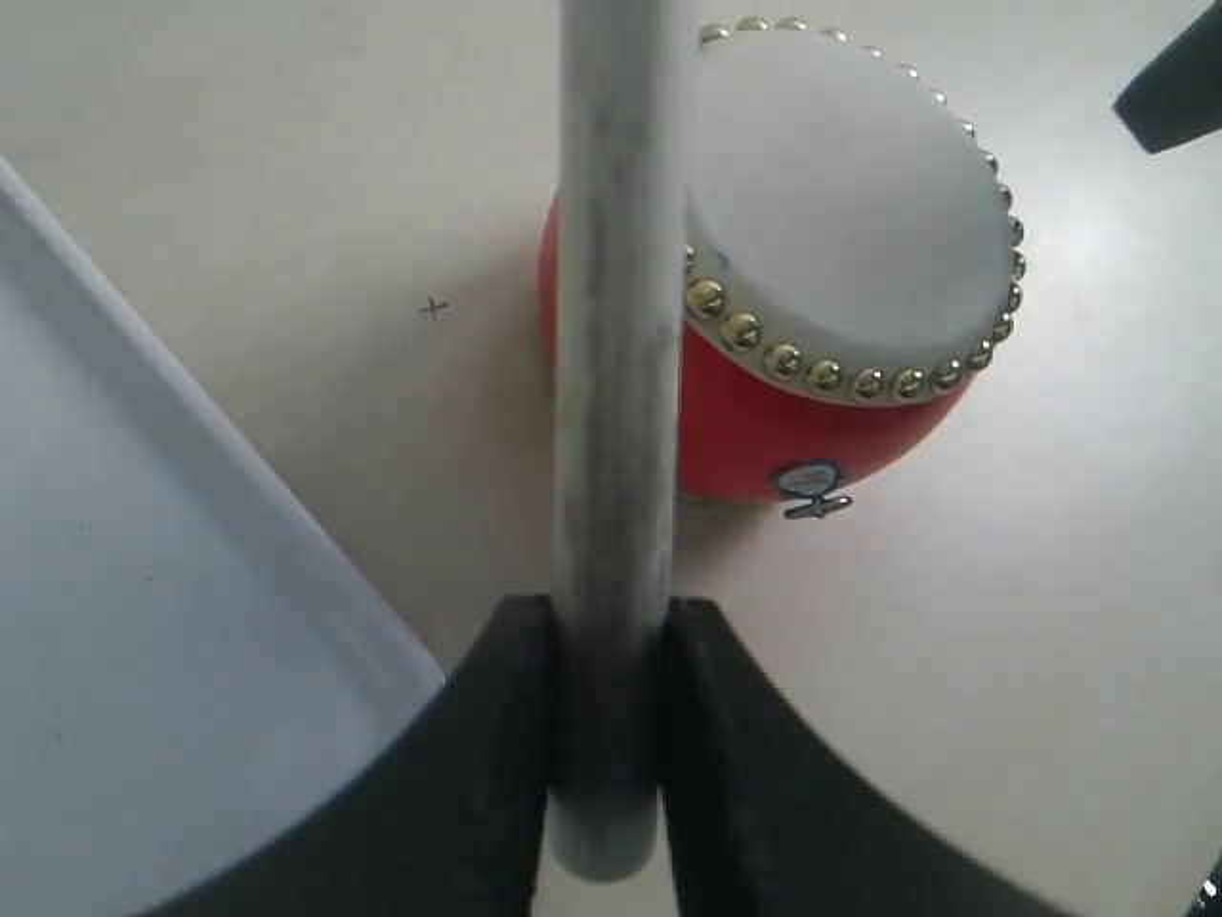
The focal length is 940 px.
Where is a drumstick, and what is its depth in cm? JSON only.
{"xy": [625, 48], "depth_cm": 9.3}
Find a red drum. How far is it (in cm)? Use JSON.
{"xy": [854, 268], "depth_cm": 24.2}
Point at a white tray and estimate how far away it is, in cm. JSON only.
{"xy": [205, 669], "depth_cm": 25.3}
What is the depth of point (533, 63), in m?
0.378
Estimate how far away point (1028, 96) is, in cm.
47.1
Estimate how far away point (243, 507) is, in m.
0.271
